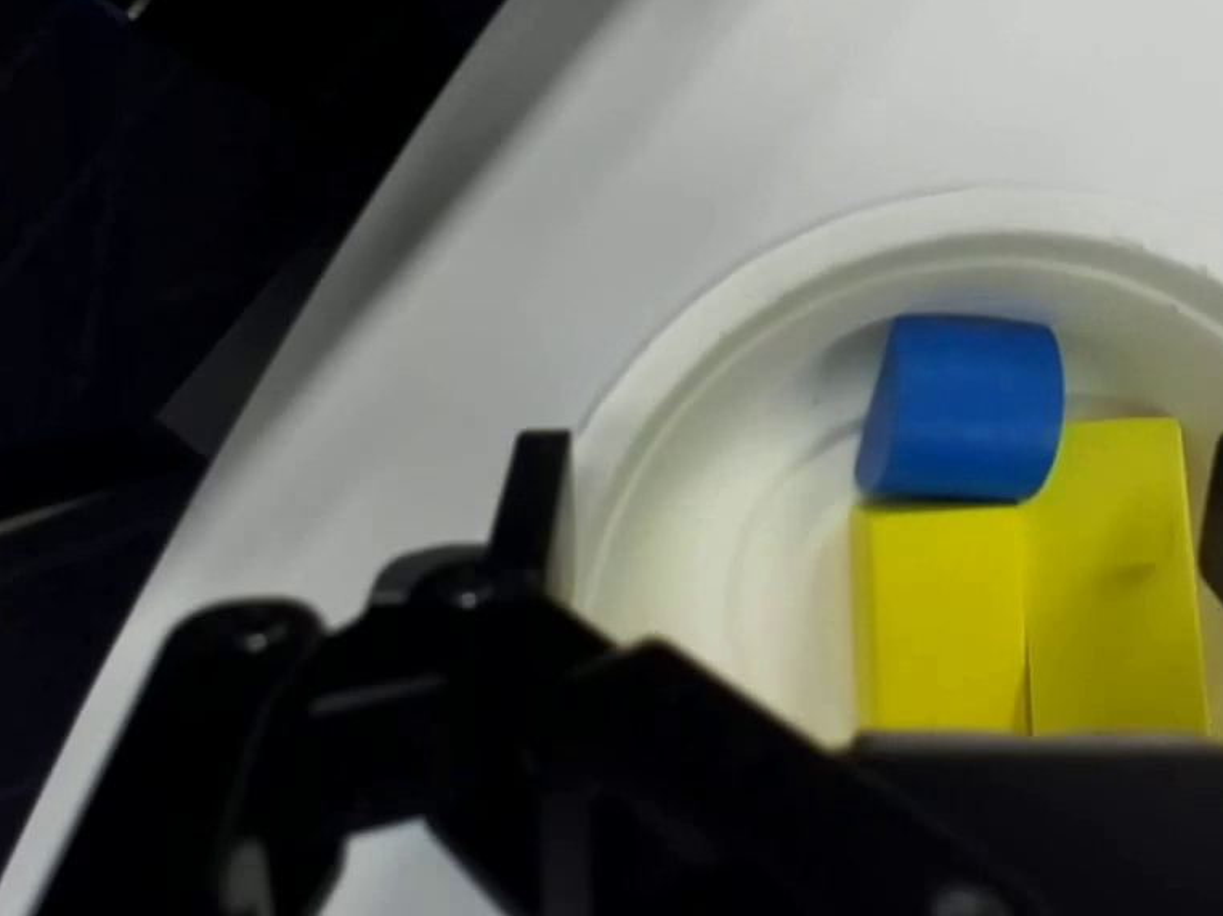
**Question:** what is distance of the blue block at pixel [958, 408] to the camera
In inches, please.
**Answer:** 8.1 in

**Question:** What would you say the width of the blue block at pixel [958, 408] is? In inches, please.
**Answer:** 1.3 in

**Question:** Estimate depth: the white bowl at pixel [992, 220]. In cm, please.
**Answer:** 18.4 cm

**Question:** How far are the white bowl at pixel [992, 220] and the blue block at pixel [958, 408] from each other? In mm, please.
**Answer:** 37 mm

